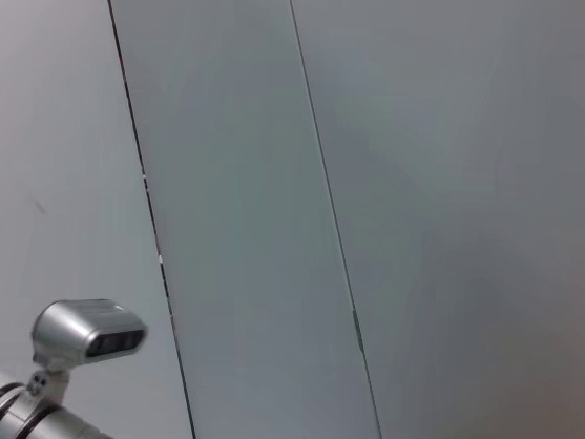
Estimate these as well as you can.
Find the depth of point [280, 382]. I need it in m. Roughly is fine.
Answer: 0.82
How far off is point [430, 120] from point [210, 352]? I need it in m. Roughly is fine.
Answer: 0.51
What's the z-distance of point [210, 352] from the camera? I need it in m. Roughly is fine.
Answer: 0.93
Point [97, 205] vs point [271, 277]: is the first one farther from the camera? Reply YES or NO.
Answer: YES
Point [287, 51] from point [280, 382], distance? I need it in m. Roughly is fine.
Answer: 0.41
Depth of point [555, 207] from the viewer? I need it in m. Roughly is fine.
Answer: 0.52
